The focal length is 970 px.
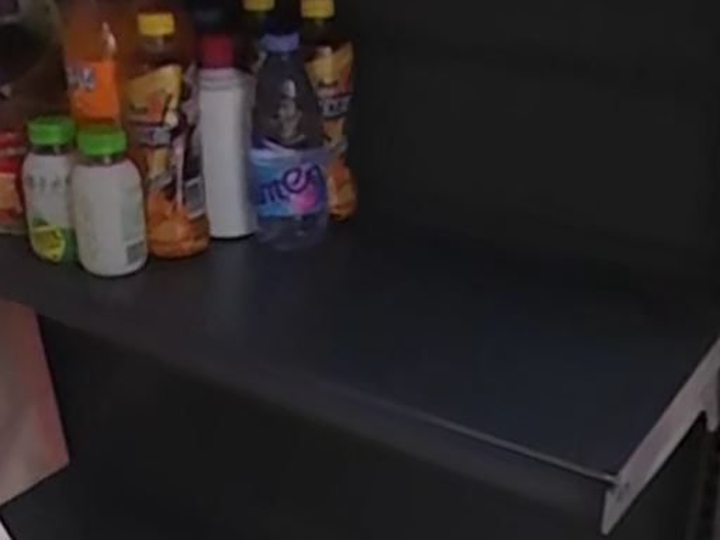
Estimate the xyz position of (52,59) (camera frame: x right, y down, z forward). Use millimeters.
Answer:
(-319, -218, 1013)

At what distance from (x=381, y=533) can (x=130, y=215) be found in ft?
1.468

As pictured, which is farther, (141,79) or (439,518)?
(439,518)

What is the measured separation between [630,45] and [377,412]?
0.303 metres

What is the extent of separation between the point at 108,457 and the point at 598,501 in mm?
831

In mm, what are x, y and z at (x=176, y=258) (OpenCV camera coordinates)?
(-167, -11, 889)

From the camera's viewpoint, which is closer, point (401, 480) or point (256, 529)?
point (401, 480)

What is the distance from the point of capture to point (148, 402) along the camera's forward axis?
1203 millimetres

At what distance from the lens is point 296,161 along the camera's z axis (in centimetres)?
87.9

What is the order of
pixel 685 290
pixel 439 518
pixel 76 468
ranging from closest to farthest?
pixel 685 290, pixel 439 518, pixel 76 468

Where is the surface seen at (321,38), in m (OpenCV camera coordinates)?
(-0.036, -0.216, 0.909)

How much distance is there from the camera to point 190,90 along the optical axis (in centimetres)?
82.1

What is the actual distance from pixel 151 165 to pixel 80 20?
146 mm

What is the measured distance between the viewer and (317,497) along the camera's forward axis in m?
1.085

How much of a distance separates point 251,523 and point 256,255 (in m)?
0.359

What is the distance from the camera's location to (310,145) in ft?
2.922

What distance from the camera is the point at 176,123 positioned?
0.830 m

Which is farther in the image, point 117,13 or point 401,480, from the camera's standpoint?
point 401,480

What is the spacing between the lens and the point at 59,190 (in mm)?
846

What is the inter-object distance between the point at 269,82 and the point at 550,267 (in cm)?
31.5

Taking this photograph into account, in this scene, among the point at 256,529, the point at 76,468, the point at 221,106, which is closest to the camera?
the point at 221,106

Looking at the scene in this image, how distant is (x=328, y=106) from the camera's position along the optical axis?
91.6 cm

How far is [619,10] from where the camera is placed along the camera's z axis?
58.7 centimetres
